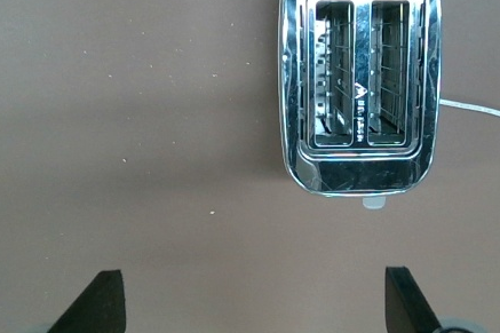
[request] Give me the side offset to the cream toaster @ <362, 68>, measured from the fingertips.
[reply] Right: 3.4 in.
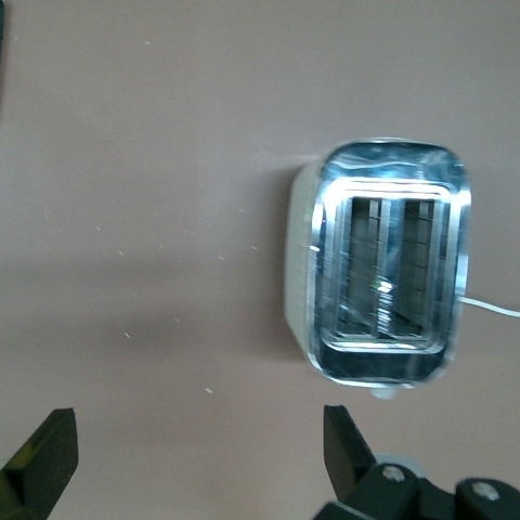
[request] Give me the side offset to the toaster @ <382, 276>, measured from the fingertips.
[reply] Right: 6.5 in.
